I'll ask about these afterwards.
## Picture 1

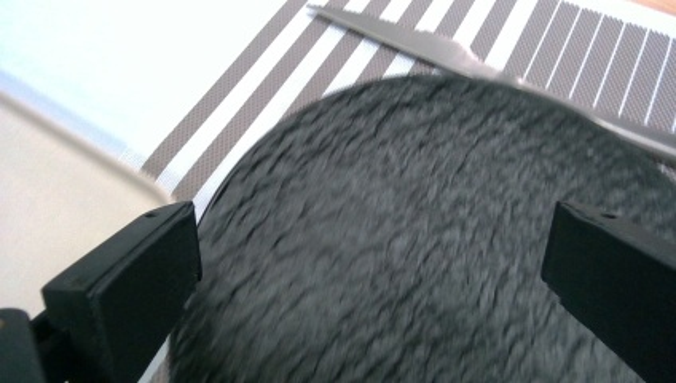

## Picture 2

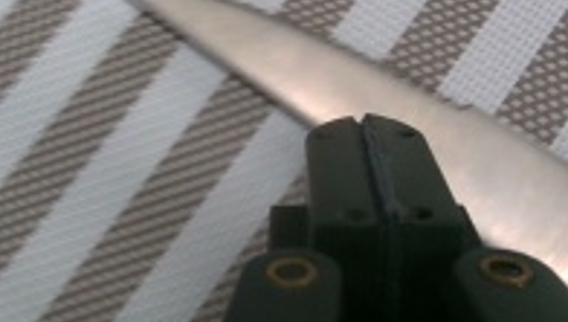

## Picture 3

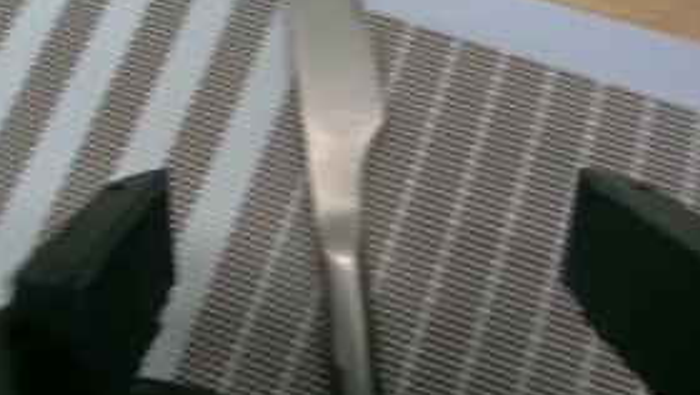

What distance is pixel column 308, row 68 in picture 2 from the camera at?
Roughly 4.6 inches
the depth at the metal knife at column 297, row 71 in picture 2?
Roughly 4.6 inches
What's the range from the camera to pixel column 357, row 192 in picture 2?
Roughly 3.1 inches
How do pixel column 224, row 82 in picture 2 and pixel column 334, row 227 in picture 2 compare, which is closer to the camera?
Pixel column 334, row 227 in picture 2
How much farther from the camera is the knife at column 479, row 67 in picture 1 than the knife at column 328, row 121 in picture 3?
2.2 inches
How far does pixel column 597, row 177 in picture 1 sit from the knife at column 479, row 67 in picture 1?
Roughly 3.3 inches
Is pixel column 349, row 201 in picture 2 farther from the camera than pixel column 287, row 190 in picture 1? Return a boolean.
False
